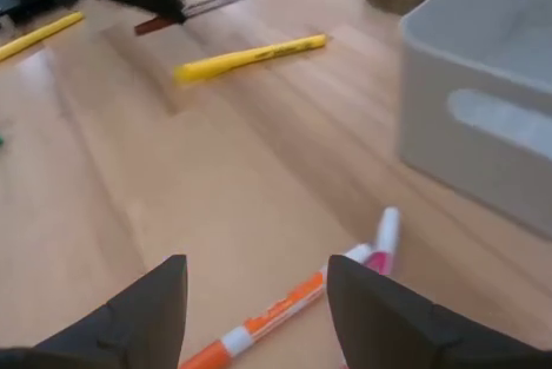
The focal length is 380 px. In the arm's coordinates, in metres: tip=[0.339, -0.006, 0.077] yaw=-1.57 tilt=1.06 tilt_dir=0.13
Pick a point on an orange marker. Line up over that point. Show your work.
Orange marker: pixel (258, 335)
Spot straight below the gripper: (289, 367)
Offset right in the image ≈ -0.014 m
Offset up in the image ≈ 0.015 m
Image right, in the arm's axes = (cos(yaw), sin(yaw)) = (cos(-1.57), sin(-1.57)) = (0.001, -1.000)
Image up, in the arm's axes = (-sin(yaw), cos(yaw)) = (1.000, 0.001)
Move = offset right * image right + offset up * image up = -0.014 * (0.001, -1.000) + 0.015 * (1.000, 0.001) = (0.015, 0.014) m
Goal = tip + move = (0.339, -0.006) + (0.015, 0.014) = (0.354, 0.008) m
Length of the move = sqrt(0.015^2 + 0.014^2) = 0.021 m
Lined up already (within 0.02 m)? 0.021 >= 0.02, so no
